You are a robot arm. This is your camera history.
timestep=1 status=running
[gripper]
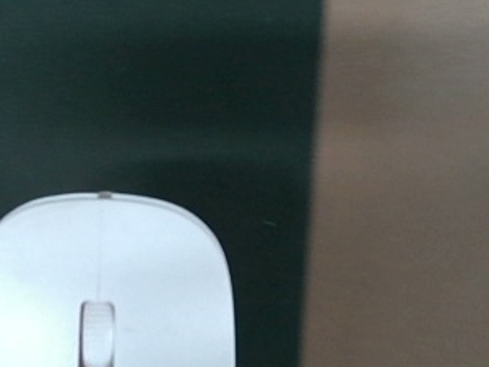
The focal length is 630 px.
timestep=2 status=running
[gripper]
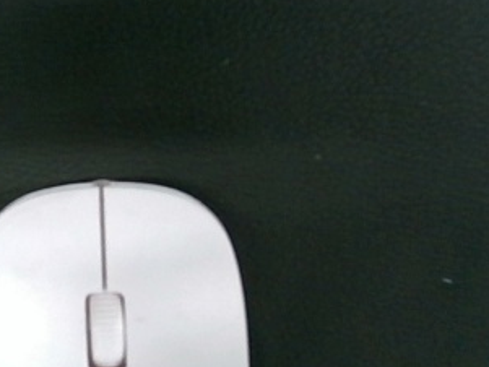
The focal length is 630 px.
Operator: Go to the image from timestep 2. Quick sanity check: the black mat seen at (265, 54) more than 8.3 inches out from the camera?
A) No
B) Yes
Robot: A)
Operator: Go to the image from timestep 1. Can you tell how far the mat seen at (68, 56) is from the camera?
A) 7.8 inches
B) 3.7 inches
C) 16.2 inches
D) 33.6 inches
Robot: A)
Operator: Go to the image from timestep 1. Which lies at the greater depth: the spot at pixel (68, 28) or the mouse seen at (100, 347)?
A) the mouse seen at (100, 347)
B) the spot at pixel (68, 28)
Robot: B)
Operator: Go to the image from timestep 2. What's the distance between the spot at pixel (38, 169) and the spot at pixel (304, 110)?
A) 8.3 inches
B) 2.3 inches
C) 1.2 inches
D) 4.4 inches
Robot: B)
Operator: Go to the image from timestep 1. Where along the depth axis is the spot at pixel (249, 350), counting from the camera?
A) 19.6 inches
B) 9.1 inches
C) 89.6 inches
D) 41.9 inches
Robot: B)
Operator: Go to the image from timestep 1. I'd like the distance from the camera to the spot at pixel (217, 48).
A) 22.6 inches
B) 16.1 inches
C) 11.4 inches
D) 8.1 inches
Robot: D)
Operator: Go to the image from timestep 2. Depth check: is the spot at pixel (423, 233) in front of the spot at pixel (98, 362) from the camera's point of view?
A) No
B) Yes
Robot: A)
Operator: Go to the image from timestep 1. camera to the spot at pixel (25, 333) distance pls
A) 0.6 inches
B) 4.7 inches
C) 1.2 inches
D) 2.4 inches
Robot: B)
